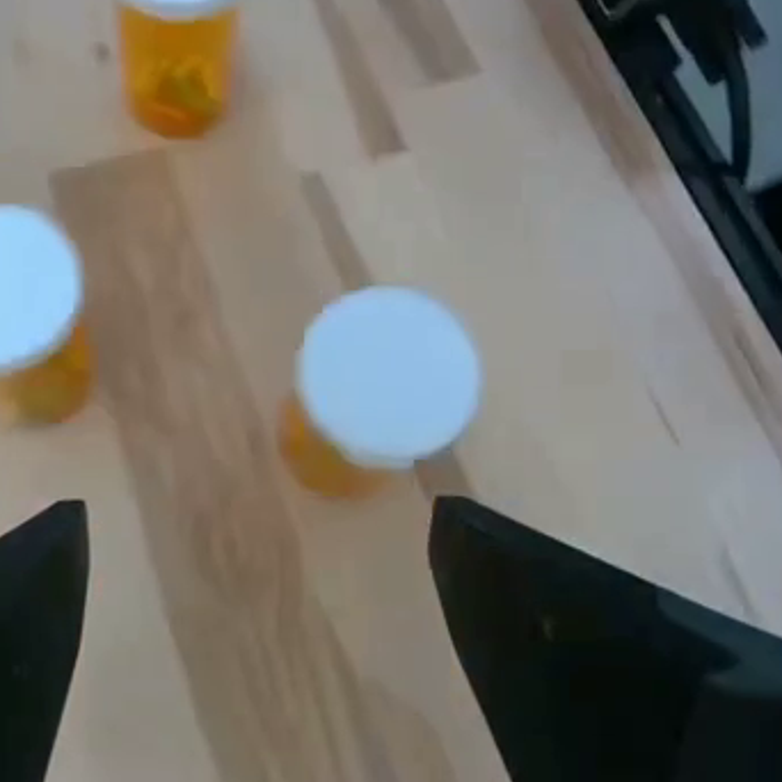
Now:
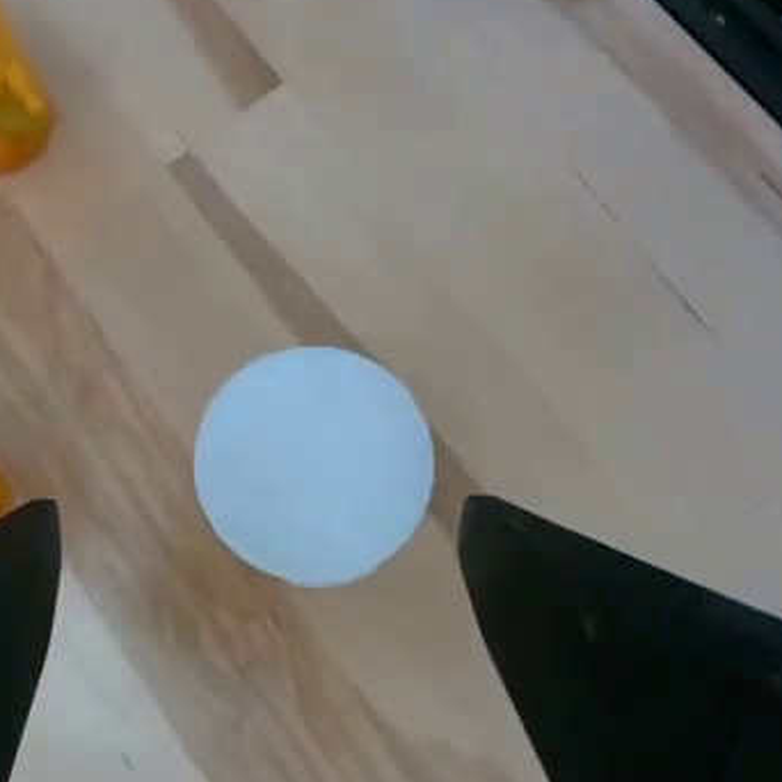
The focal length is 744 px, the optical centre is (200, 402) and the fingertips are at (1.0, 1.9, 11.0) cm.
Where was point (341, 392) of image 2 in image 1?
[423, 332]
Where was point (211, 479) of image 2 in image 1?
[313, 365]
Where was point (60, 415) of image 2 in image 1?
[154, 330]
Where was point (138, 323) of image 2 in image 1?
[240, 283]
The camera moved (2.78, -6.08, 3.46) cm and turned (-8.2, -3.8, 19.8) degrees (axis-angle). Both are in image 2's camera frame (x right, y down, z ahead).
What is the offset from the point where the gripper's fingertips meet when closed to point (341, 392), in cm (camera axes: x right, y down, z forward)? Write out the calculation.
In image 1: (423, 332)
Lens distortion: small
With the camera's turn undone = (423, 332) rotated by (8.2, 3.8, -19.8) degrees = (427, 137)
Shift in y = 137 − 392 = -255 px
Pixels from centre = 137 − 402 = -265 px
Depth = (focal length × move down − pixels from centre × move ahead) ÷ shift = (744 × (-6.08) − (-265) × 3.46) ÷ (-255) = (-4523.52 − (-916.9)) ÷ (-255) = -3606.62 ÷ (-255) = 14.1 cm
Right of the camera = (x − centre x) × depth ÷ focal length = (341 − 200) × 14.1 ÷ 744 = 2.7 cm
Down from the camera = (y − centre y) × depth ÷ focal length = (392 − 402) × 14.1 ÷ 744 = -0.2 cm
Offset = (right, down, depth) − fingertips = (2.7, -0.2, 14.1) − (1.0, 1.9, 11.0) = (1.7, -2.1, 3.1) cm
Between the fingers? no
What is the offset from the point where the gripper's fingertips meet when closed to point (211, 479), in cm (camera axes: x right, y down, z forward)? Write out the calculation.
In image 1: (313, 365)
Lens distortion: small
With the camera's turn undone = (313, 365) rotated by (8.2, 3.8, -19.8) degrees = (328, 211)
Shift in y = 211 − 479 = -268 px
Pixels from centre = 211 − 402 = -191 px
Depth = (focal length × move down − pixels from centre × move ahead) ÷ shift = (744 × (-6.08) − (-191) × 3.46) ÷ (-268) = (-4523.52 − (-660.86)) ÷ (-268) = -3862.66 ÷ (-268) = 14.4 cm
Right of the camera = (x − centre x) × depth ÷ focal length = (211 − 200) × 14.4 ÷ 744 = 0.2 cm
Down from the camera = (y − centre y) × depth ÷ focal length = (479 − 402) × 14.4 ÷ 744 = 1.5 cm
Offset = (right, down, depth) − fingertips = (0.2, 1.5, 14.4) − (1.0, 1.9, 11.0) = (-0.8, -0.4, 3.4) cm
Between the fingers? no
